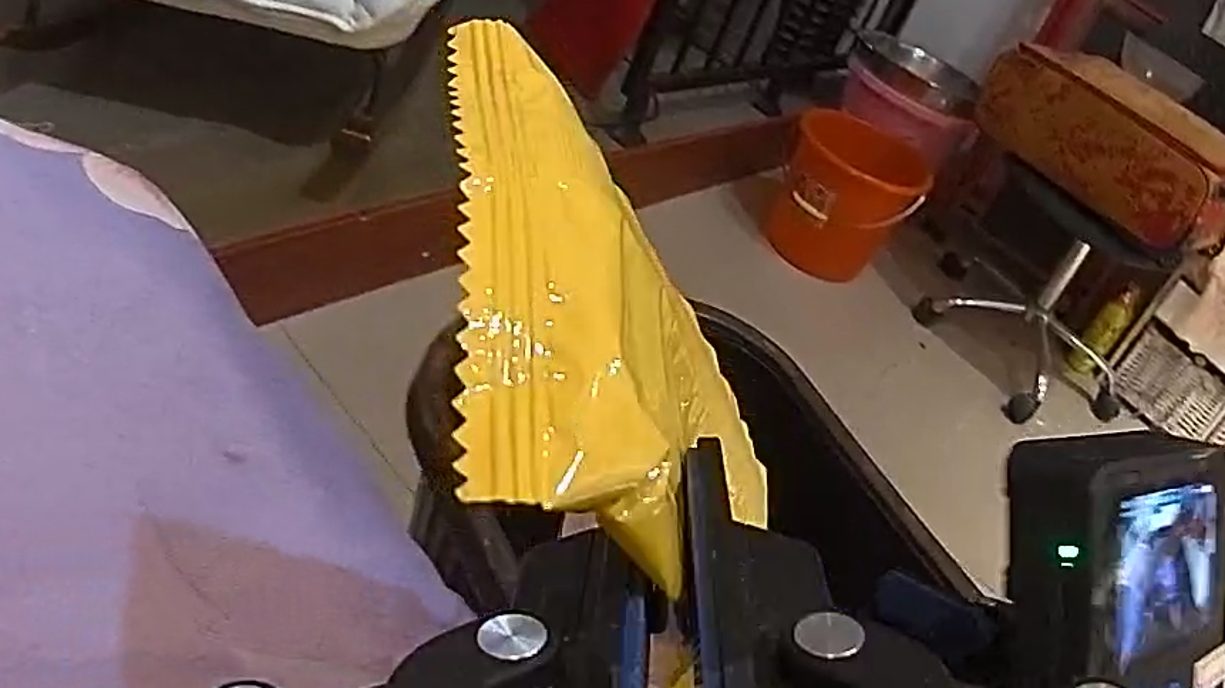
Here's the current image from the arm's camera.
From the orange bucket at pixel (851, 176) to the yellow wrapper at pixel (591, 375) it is 156.1 centimeters.
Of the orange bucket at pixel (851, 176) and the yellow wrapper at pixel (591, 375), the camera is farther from the orange bucket.
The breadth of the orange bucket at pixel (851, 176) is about 23.6 centimeters.
